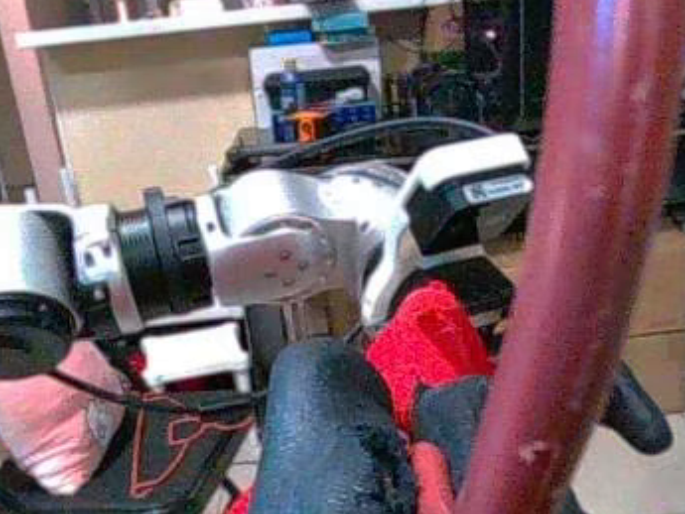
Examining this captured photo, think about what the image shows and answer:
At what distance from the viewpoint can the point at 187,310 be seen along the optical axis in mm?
406

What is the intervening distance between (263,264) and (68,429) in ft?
2.379

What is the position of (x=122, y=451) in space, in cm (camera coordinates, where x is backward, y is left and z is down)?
(-108.4, 31.0, 27.2)

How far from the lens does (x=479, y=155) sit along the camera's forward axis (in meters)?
0.329

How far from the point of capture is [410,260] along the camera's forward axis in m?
0.361

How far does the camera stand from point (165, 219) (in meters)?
0.394

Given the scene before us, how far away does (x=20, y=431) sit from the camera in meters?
0.983

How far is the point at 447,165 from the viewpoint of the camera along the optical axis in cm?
32.7

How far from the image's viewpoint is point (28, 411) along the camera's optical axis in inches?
38.54

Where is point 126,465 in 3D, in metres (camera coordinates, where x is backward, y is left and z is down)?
(-1.047, 0.294, 0.282)

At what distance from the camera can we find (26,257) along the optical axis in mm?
365

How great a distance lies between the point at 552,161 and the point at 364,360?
0.043m

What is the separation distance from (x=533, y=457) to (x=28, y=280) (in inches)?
13.31

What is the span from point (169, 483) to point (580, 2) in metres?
1.024

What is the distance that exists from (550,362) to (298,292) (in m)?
0.358

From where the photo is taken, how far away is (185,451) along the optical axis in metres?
1.065

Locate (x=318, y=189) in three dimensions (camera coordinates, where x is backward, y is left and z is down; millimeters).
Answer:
(-413, 13, -34)
